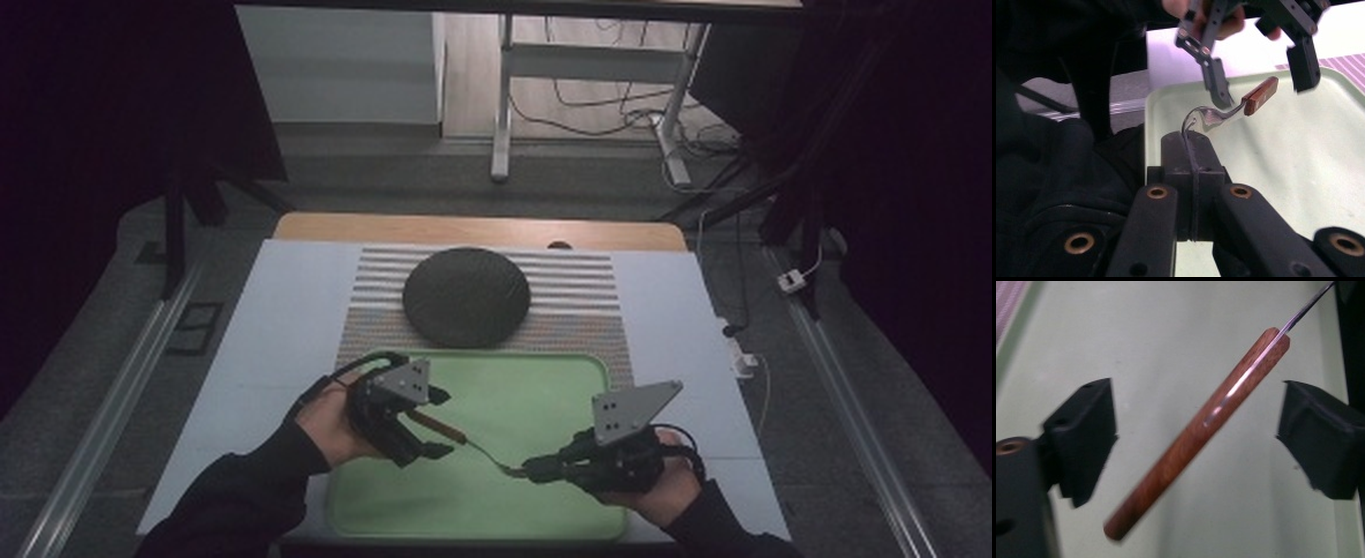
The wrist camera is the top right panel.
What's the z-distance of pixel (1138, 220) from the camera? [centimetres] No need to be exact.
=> 6 cm
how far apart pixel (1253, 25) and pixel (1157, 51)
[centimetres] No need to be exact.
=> 20 cm
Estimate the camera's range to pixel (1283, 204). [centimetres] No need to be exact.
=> 24 cm
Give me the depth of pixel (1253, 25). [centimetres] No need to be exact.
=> 50 cm
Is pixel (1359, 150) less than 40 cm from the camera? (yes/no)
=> yes
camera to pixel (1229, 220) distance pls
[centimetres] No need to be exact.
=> 7 cm
